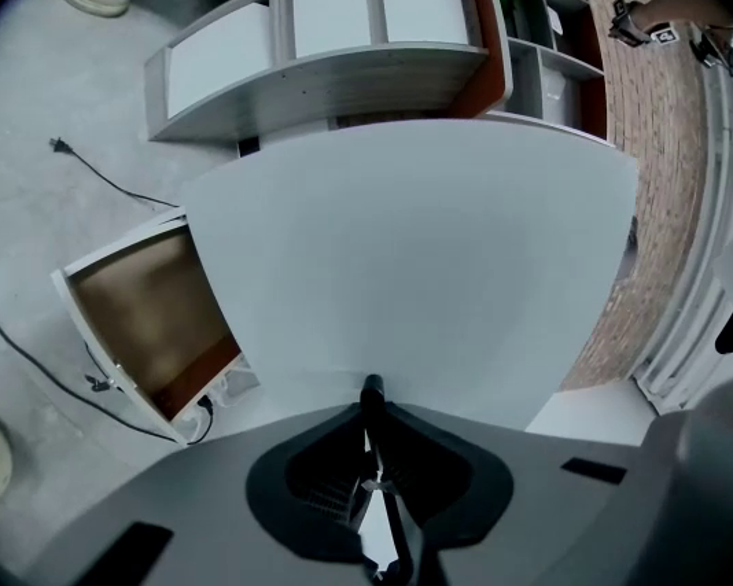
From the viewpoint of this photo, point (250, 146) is 60 centimeters away.
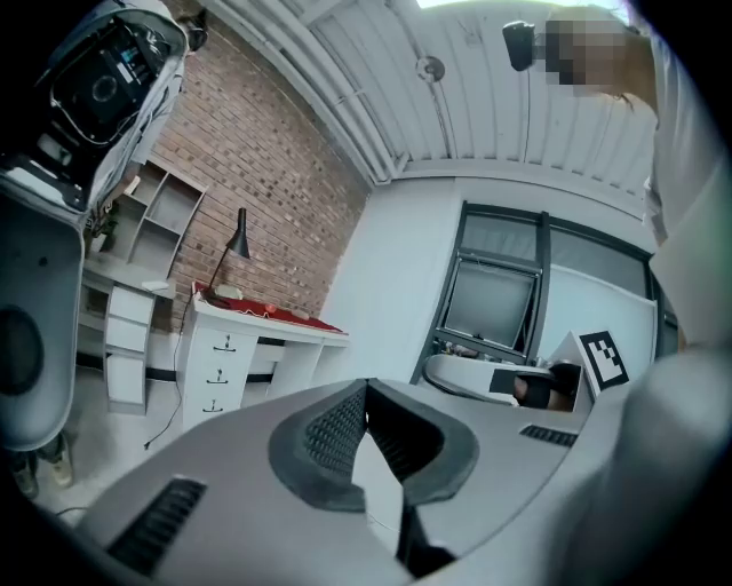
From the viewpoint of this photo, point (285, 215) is 131 centimeters away.
